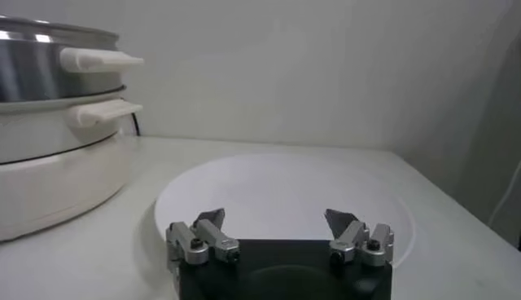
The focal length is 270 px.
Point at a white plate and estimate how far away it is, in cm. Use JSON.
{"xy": [275, 191], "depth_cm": 41.4}
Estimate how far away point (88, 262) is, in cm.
26.4
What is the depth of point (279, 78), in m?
0.596
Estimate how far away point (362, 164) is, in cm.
55.3
